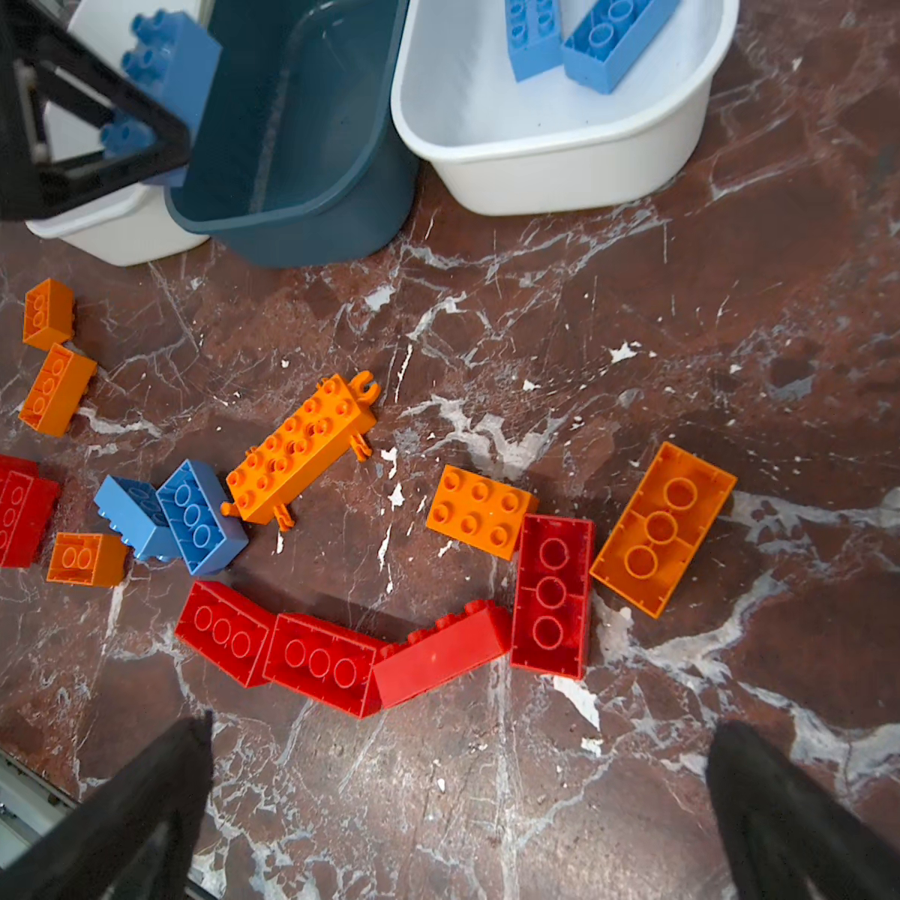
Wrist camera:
Q: Pulled directly away from the camera, would the orange lego at (683, 492) lead the way ahead of the orange brick at (63, 379)?
A: no
Q: Trading the positions of the blue lego at (208, 532) and the orange brick at (63, 379), which of them, the orange brick at (63, 379) or the blue lego at (208, 532), moves to the right?
A: the orange brick
Q: Picture this frame reflected across its horizontal center line. On which side of the orange brick at (63, 379), right or left, does the orange lego at (683, 492) land?
A: right
Q: To help a person at the camera spot the studded blue brick at (128, 504), should I tell them it's left or right of the orange lego at (683, 492)?
A: left
Q: If the camera fired its flash, would the orange lego at (683, 492) catch less of that light than the studded blue brick at (128, 504)?
A: no
